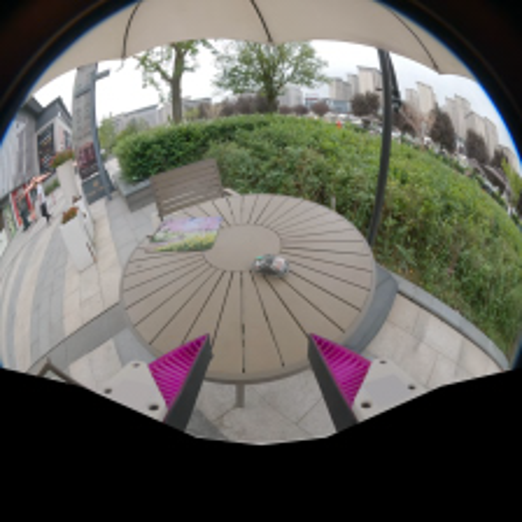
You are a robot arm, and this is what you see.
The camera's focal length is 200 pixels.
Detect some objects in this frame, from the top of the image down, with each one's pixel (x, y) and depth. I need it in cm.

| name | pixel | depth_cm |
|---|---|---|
| black metal pole | [385, 143] | 74.1 |
| brown slatted chair | [196, 182] | 132.2 |
| crumpled plastic wrapper | [271, 264] | 53.4 |

